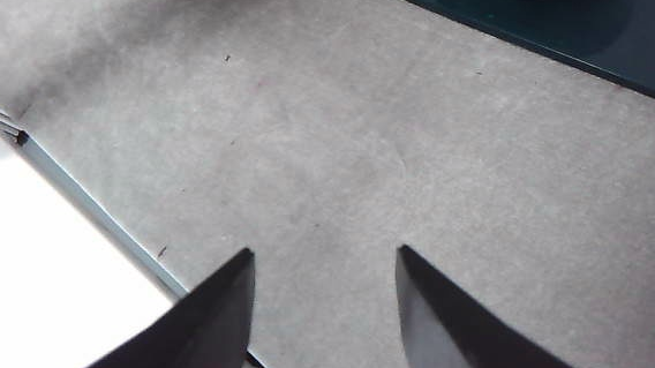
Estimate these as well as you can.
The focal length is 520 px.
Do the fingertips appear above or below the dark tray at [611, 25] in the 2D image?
Below
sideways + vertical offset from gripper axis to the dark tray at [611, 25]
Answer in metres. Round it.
Right 0.17 metres, then up 0.02 metres
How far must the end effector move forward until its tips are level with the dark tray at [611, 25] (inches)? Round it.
8 inches
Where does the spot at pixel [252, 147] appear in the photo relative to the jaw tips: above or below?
Above
